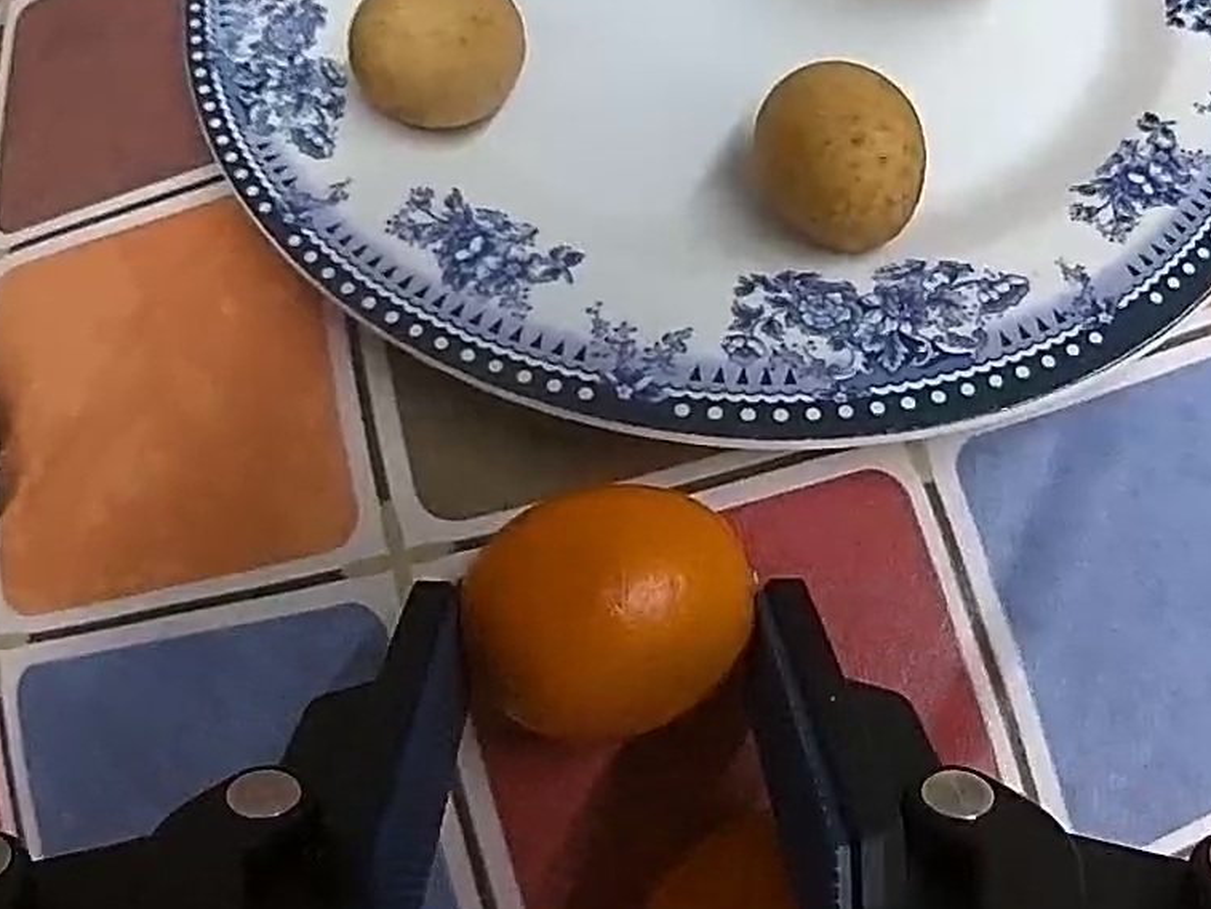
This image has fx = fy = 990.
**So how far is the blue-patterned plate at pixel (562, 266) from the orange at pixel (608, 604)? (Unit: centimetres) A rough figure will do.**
Around 5 cm, point to point.

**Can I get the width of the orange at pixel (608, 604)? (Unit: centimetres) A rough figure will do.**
Best guess: 3 cm.

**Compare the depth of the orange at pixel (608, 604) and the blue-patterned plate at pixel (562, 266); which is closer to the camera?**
The orange, I think.

